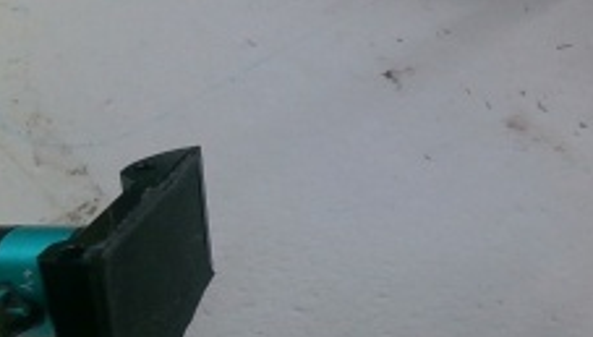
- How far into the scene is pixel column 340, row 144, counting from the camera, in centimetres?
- approx. 19.3cm
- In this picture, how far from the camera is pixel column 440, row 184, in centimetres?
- approx. 18.0cm
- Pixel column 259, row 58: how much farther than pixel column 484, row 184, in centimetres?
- approx. 4.6cm
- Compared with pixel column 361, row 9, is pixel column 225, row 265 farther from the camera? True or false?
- false
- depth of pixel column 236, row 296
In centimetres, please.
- approx. 15.2cm
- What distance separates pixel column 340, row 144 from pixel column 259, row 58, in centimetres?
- approx. 5.7cm
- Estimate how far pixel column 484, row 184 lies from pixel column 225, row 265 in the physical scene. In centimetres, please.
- approx. 8.6cm
